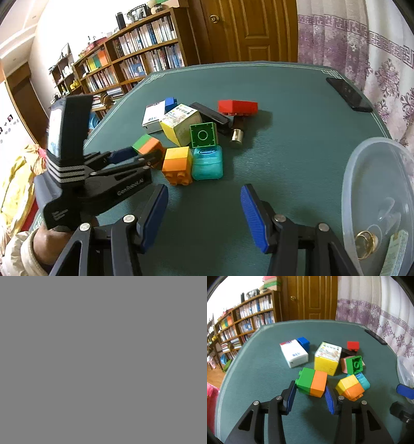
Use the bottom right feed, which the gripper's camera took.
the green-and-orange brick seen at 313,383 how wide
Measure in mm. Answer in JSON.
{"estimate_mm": 42}
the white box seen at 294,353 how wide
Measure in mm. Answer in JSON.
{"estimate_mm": 50}
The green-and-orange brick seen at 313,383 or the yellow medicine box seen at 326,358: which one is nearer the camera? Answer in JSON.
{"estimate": "green-and-orange brick"}
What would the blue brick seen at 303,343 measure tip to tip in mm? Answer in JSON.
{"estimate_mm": 41}
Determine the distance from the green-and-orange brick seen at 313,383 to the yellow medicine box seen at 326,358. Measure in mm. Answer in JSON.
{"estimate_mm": 55}
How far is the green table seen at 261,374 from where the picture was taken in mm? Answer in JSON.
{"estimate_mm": 166}
